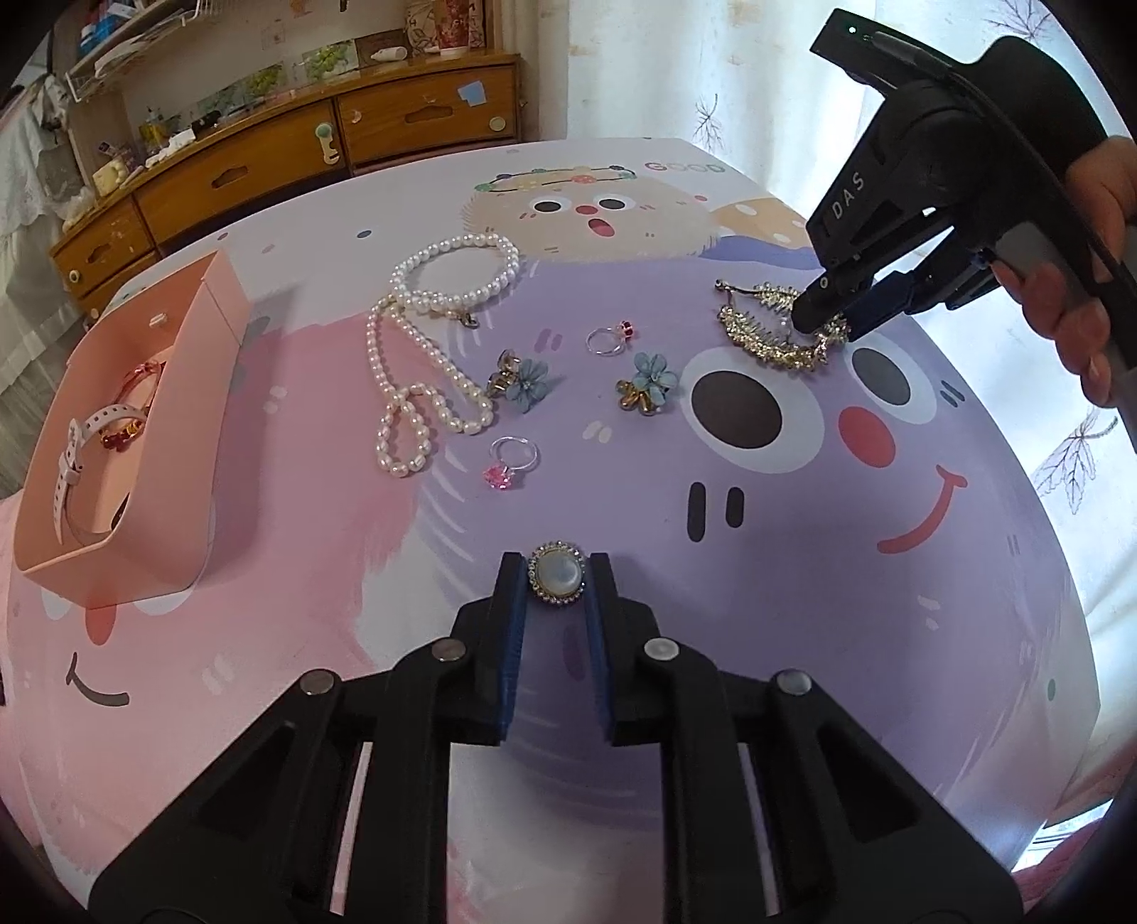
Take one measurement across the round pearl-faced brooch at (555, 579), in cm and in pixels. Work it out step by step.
Actual size ≈ 2.0 cm
Endpoints: (555, 605), (557, 541)
Apparent size = √((557 − 555)² + (605 − 541)²) = 64 px
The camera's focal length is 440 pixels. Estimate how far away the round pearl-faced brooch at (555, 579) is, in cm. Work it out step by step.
Depth = focal length × actual size ÷ apparent size = 440 × 2.0 ÷ 64 = 13.8 cm
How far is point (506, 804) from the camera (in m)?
0.093
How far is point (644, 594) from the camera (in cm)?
13.0
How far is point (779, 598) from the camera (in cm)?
12.7
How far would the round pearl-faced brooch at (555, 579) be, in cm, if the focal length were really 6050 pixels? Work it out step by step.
Depth = focal length × actual size ÷ apparent size = 6050 × 2.0 ÷ 64 = 189.1 cm
